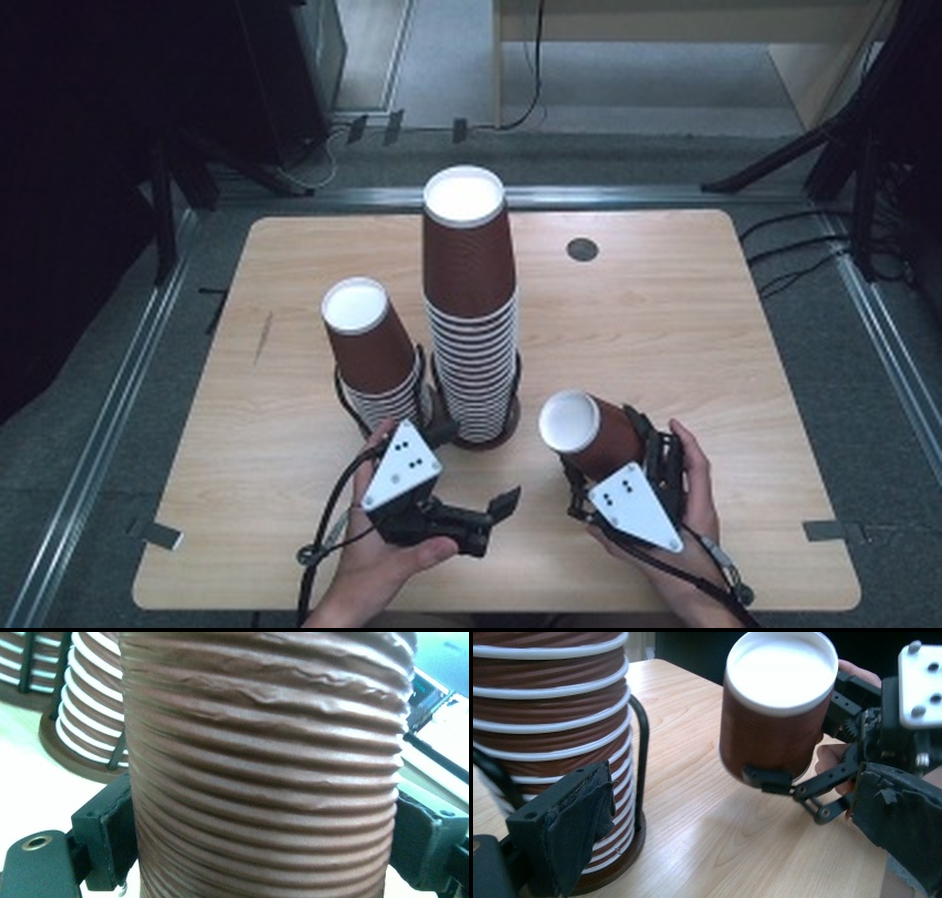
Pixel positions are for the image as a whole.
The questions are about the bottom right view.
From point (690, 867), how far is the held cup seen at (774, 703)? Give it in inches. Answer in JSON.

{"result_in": 6.0}

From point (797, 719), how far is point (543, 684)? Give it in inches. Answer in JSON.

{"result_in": 5.3}

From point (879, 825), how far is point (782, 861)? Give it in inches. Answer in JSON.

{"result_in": 6.5}

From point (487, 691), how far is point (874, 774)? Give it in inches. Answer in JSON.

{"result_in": 5.6}

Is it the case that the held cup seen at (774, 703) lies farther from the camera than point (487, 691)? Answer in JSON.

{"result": true}

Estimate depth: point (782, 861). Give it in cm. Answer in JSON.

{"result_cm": 22.8}

